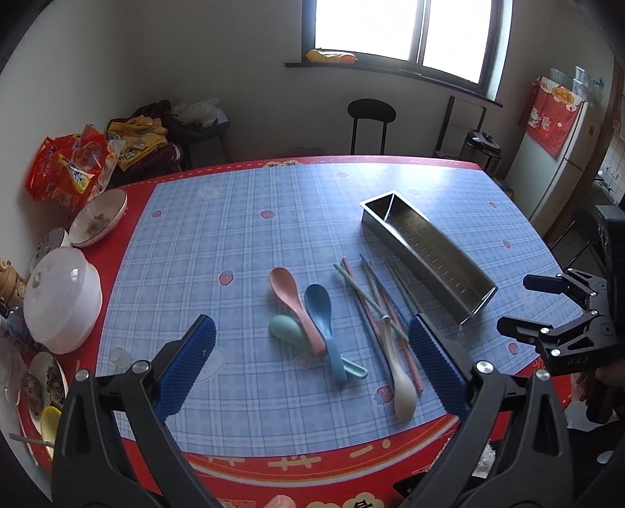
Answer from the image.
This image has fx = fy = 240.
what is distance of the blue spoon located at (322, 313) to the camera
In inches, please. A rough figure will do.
About 14in.

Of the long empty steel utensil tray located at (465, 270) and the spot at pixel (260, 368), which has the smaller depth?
the spot at pixel (260, 368)

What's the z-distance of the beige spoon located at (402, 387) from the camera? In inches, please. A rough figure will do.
Around 11in.

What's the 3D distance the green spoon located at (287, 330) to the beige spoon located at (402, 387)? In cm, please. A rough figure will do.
18cm

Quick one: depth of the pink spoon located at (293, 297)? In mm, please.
Roughly 358mm from the viewpoint.

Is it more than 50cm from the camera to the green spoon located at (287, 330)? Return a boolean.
false

